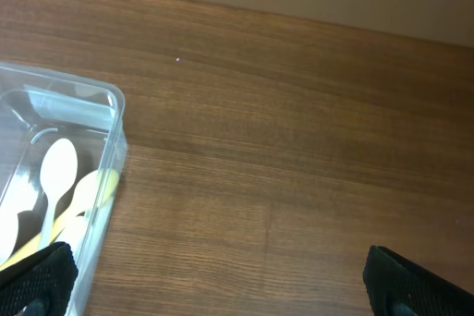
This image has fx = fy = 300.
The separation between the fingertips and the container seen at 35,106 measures 30.4 centimeters.
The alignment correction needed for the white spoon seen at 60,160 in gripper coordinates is 16.9 centimeters left and 7.1 centimeters down.
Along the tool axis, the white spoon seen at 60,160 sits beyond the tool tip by 20.9 centimeters.
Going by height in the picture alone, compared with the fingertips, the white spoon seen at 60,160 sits higher.
